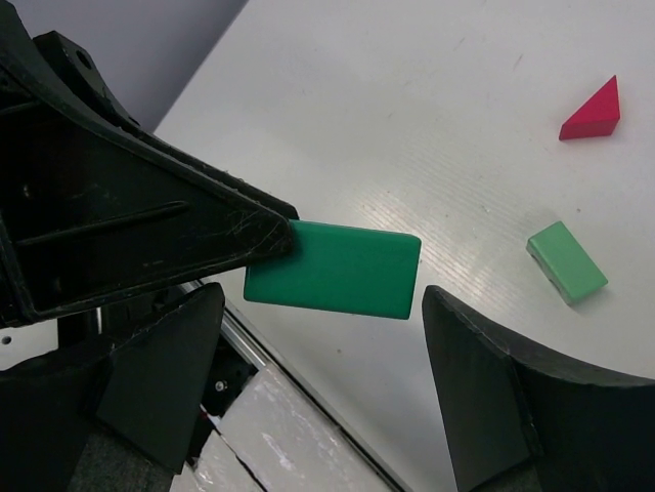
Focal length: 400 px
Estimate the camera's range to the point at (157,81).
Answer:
23.1 in
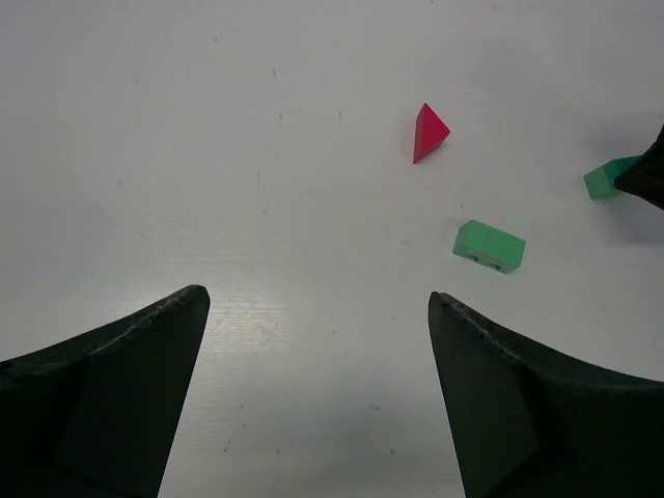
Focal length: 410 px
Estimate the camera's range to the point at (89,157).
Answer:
15.3 in
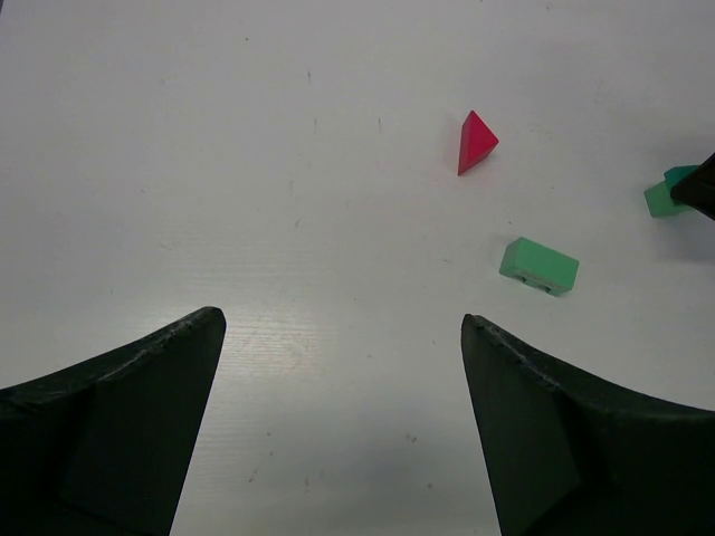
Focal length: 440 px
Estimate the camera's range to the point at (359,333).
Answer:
15.1 in
